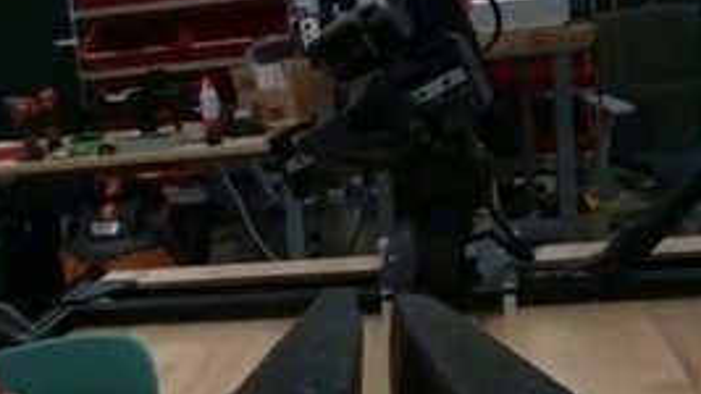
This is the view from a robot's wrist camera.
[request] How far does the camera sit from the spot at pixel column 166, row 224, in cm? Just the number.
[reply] 319
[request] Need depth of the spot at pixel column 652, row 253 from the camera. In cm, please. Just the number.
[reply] 82
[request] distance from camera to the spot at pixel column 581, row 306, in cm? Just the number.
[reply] 75
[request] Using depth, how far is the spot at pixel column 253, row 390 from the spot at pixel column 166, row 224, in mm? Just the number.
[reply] 3189
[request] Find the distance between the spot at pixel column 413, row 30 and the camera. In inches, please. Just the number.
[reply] 26
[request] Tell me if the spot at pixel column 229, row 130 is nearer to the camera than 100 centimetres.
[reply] No.
